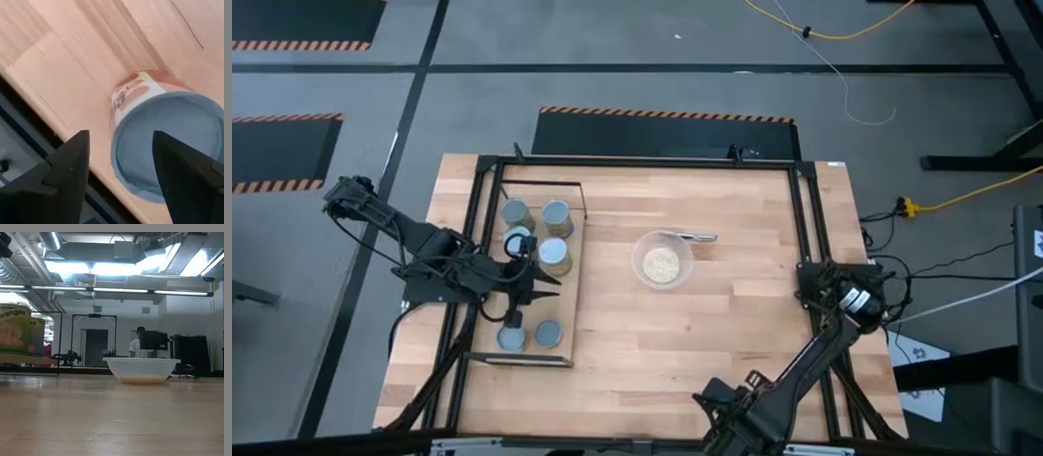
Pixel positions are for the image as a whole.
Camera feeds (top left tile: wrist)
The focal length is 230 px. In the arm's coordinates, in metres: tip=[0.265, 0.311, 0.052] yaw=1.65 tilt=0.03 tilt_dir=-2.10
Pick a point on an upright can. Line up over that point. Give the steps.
Upright can: pixel (141, 135)
Going straight down, the gripper lands at: (124, 134)
Gap right in the picture ≈ 0.009 m
Gap up in the picture ≈ -0.003 m
Picture right, in the arm's axes = (cos(yaw), sin(yaw)) = (cos(1.65), sin(1.65)) = (-0.079, 0.997)
Picture up, in the arm's axes = (-sin(yaw), cos(yaw)) = (-0.997, -0.079)
Move = gap right * picture right + gap up * picture up = 0.009 * (-0.079, 0.997) + (-0.003) * (-0.997, -0.079) = (0.002, 0.009) m
New position = tip + move = (0.265, 0.311) + (0.002, 0.009) = (0.267, 0.320) m
Distance to move = sqrt(0.002^2 + 0.009^2) = 0.009 m
Lined up to begin with (within 0.02 m)? 0.009 < 0.02, so yes
